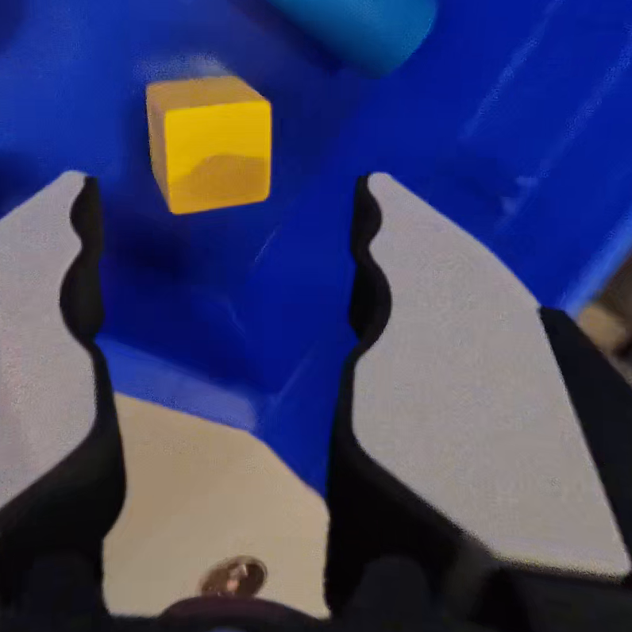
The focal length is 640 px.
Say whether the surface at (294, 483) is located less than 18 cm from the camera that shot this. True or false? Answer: False
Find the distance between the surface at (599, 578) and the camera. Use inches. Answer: 3 in
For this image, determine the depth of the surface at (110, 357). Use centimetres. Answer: 17 cm
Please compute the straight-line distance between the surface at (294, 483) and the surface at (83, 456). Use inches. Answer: 10 in
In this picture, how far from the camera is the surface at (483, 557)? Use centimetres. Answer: 7 cm
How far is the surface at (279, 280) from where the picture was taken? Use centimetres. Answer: 22 cm
